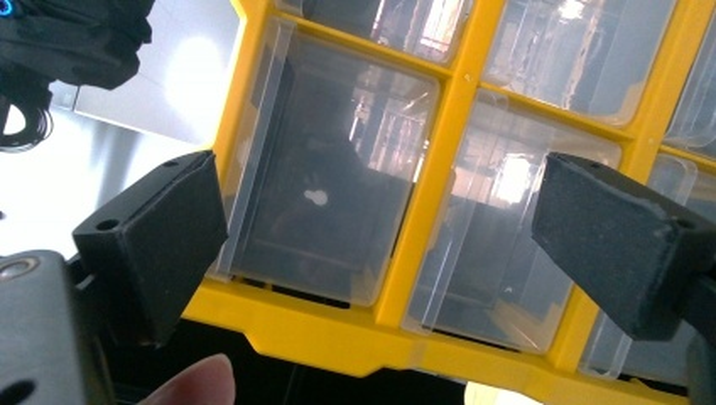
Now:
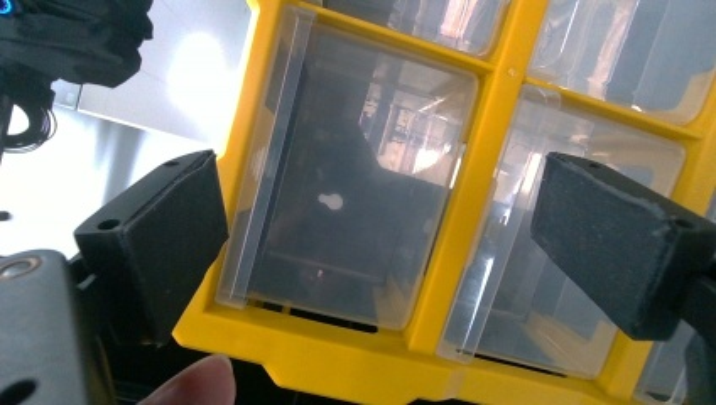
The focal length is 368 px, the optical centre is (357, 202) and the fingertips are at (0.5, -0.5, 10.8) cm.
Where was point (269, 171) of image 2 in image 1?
[253, 158]
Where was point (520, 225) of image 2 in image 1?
[474, 215]
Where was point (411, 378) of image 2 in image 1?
[377, 348]
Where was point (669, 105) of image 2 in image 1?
[610, 110]
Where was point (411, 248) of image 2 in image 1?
[381, 238]
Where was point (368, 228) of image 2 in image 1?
[346, 219]
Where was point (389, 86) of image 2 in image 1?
[365, 89]
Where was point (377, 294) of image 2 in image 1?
[353, 279]
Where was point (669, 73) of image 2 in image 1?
[608, 82]
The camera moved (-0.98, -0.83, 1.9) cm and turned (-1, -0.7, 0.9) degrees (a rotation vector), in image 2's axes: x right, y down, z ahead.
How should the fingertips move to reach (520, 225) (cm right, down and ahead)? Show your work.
Match in image 1: (474, 215)
Lens distortion: small
Corrected for the turn = (474, 215) rotated by (1, 0.7, -0.9) degrees = (479, 207)
Shift in x = 479 - 520 = -41 px
Pixels from centre = 479 - 357 = 122 px
Depth = (focal length * move right - pixels from centre * move ahead) / shift = (368 * (-0.98) - 122 * 1.9) / (-41) = (-360.64 - 231.8) / (-41) = -592.44 / (-41) = 14.4 cm
Right of the camera = (x - centre x) * depth / focal length = (520 - 357) * 14.4 / 368 = 6.4 cm
Down from the camera = (y - centre y) * depth / focal length = (225 - 202) * 14.4 / 368 = 0.9 cm
Offset = (right, down, depth) - fingertips = (6.4, 0.9, 14.4) - (0.5, -0.5, 10.8) = (5.9, 1.4, 3.6) cm
Between the fingers? no
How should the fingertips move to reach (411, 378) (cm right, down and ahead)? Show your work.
Match in image 1: (377, 348)
Lens distortion: small
Corrected for the turn = (377, 348) rotated by (1, 0.7, -0.9) degrees = (384, 340)
Shift in y = 340 - 378 = -38 px
Pixels from centre = 340 - 202 = 138 px
Depth = (focal length * move down - pixels from centre * move ahead) / shift = (368 * (-0.83) - 138 * 1.9) / (-38) = (-305.44 - 262.2) / (-38) = -567.64 / (-38) = 14.9 cm
Right of the camera = (x - centre x) * depth / focal length = (411 - 357) * 14.9 / 368 = 2.2 cm
Down from the camera = (y - centre y) * depth / focal length = (378 - 202) * 14.9 / 368 = 7.1 cm
Offset = (right, down, depth) - fingertips = (2.2, 7.1, 14.9) - (0.5, -0.5, 10.8) = (1.7, 7.6, 4.1) cm
Between the fingers? no
